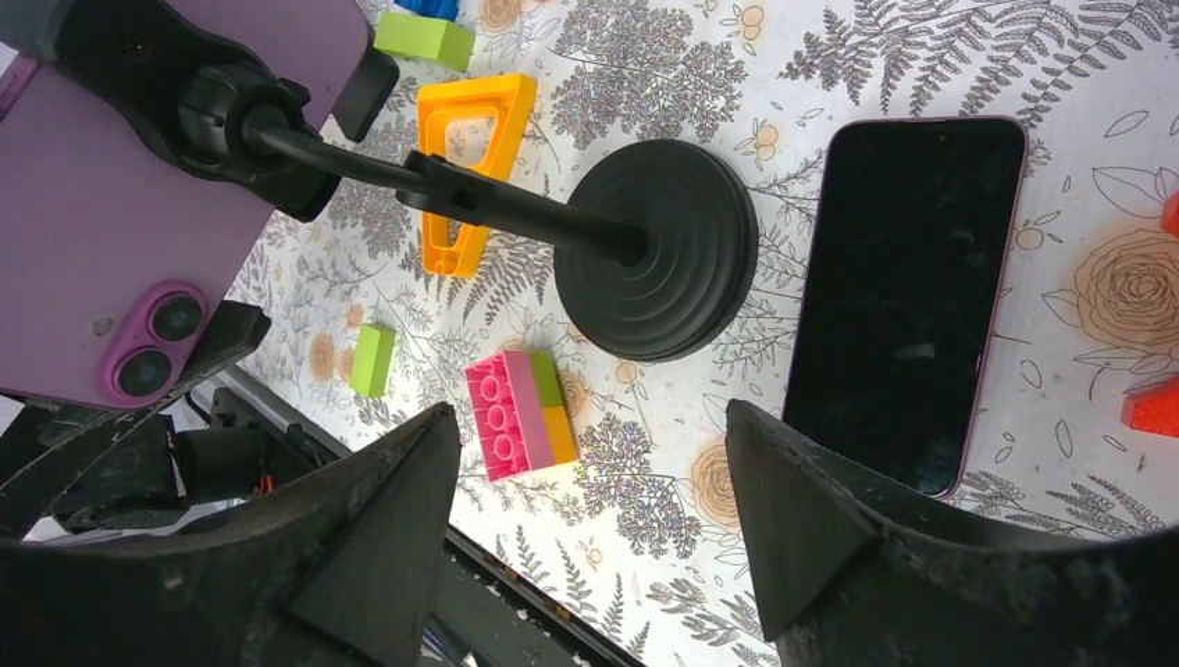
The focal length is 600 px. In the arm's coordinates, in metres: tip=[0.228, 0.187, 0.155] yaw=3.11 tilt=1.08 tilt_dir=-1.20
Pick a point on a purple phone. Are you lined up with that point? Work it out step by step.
Purple phone: at (128, 235)
Spot straight below the gripper: (786, 398)
Offset right in the picture ≈ -0.101 m
Offset up in the picture ≈ 0.047 m
Picture right, in the arm's axes = (cos(yaw), sin(yaw)) = (cos(3.11), sin(3.11)) = (-1.000, 0.032)
Picture up, in the arm's axes = (-sin(yaw), cos(yaw)) = (-0.032, -1.000)
Move = offset right · picture right + offset up · picture up = -0.101 · (-1.000, 0.032) + 0.047 · (-0.032, -1.000) = (0.099, -0.050) m
Goal = tip + move = (0.228, 0.187) + (0.099, -0.050) = (0.327, 0.137) m
Distance to move = √(0.099² + (-0.050)²) = 0.111 m
Lined up (within 0.02 m)? 0.111 ≥ 0.02, so no
